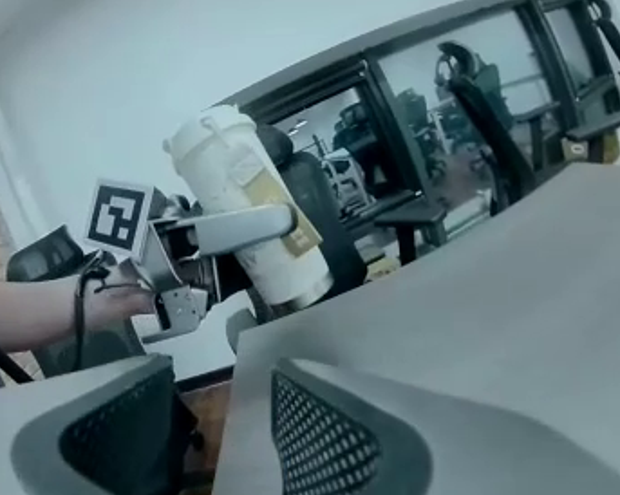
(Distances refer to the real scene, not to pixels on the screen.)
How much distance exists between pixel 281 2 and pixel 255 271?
136.3cm

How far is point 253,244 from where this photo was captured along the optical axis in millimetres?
197

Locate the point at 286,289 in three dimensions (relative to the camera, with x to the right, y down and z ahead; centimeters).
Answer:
(-1.8, 3.5, 22.4)

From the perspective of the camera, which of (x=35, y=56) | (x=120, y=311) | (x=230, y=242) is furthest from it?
(x=35, y=56)

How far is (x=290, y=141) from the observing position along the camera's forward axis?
942 mm

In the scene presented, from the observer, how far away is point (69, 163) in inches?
38.41

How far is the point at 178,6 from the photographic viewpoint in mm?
893

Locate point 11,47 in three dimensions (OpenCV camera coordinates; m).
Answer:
(-1.641, -1.187, 0.696)

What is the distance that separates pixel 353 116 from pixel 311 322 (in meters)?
1.34

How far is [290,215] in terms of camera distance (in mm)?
196

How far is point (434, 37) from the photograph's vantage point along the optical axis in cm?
143.1

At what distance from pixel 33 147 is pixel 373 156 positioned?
193.1 centimetres

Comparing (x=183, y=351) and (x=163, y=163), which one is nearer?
(x=163, y=163)

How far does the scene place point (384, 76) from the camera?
54.59 inches

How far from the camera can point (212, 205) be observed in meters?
0.20

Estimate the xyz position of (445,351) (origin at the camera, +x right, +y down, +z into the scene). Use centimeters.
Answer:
(14.9, 11.0, 29.4)

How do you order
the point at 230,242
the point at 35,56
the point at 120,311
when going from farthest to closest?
the point at 35,56
the point at 120,311
the point at 230,242

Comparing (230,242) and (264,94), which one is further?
(264,94)

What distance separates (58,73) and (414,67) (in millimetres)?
2012

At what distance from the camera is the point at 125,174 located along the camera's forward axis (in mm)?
1052

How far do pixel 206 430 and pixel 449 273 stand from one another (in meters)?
1.29

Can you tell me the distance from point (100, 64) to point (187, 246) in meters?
1.44

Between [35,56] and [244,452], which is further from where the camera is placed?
[35,56]
